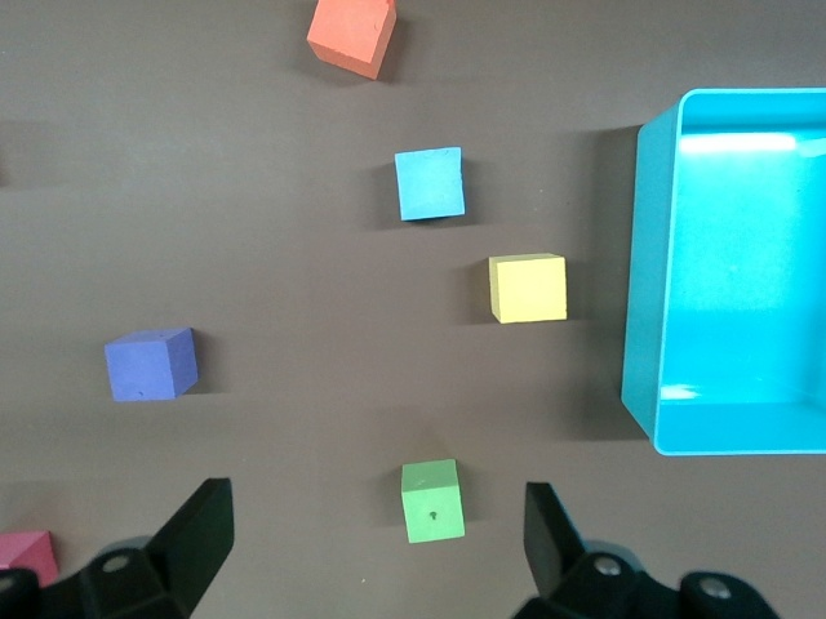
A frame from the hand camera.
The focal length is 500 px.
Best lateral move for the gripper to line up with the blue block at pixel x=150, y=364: left.
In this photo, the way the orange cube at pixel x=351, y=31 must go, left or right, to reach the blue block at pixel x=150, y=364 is left.
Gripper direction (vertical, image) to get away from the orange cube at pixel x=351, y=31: down.
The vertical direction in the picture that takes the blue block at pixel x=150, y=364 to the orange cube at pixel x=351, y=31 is up.
